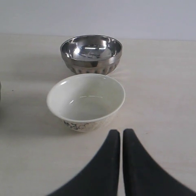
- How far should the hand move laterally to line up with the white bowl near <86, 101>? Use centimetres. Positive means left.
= 6.8
